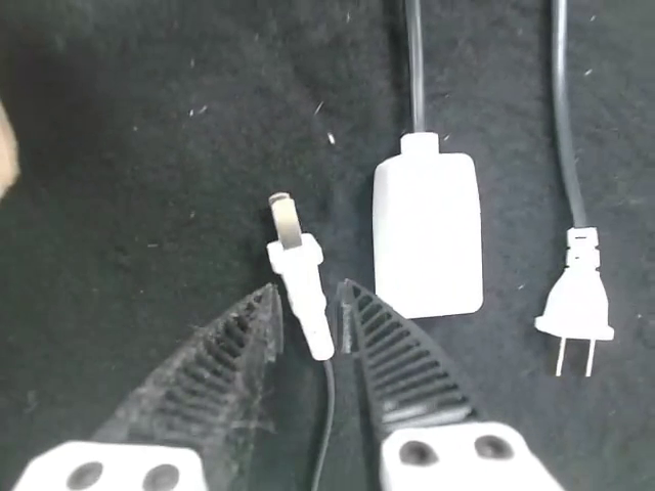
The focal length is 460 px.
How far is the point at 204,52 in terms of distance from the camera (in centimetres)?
14.2

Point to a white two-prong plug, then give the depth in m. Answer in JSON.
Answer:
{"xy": [299, 268], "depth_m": 0.125}

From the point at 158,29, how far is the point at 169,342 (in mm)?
94

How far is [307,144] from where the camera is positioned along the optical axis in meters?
0.150

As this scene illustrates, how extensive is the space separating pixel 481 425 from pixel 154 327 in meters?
0.100

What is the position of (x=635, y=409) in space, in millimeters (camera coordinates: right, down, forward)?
(122, 67, 181)

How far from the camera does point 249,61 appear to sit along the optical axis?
0.145 metres

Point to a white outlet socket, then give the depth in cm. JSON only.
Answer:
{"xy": [429, 233], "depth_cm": 14.0}

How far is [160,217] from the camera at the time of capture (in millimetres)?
141

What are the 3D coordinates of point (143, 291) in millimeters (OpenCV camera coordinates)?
(-54, 16, 141)

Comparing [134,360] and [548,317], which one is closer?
[134,360]

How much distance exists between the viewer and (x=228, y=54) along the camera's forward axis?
0.144 m

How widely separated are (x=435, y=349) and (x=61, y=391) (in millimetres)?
109

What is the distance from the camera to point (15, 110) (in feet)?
0.433

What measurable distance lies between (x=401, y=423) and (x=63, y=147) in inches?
4.68

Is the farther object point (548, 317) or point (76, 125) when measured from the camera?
point (548, 317)

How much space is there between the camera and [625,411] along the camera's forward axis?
18.0cm

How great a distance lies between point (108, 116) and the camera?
0.137 meters
